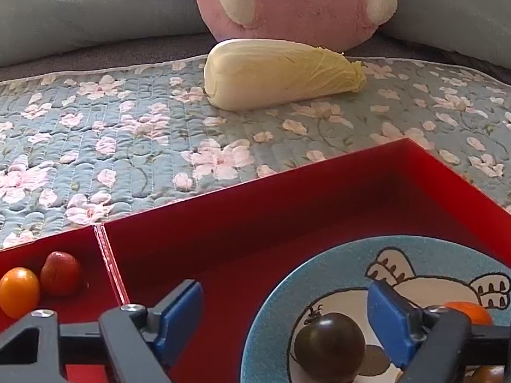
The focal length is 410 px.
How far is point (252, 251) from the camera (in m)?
0.277
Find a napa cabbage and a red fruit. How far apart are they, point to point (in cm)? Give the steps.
Napa cabbage: pixel (281, 79), depth ≈ 45.0 cm
Red fruit: pixel (60, 274), depth ≈ 22.7 cm
Offset across the image ≈ 22.6 cm
Depth offset = 45.0 - 22.7 = 22.3 cm
Distance = √(offset across the image² + depth offset²) = √(22.6² + 22.3²) = 31.7 cm
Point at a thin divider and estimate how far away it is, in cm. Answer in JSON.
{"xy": [111, 265], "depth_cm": 18.7}
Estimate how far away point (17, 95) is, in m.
0.470
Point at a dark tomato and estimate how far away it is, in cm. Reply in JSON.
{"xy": [329, 346], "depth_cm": 19.4}
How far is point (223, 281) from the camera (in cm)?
25.7
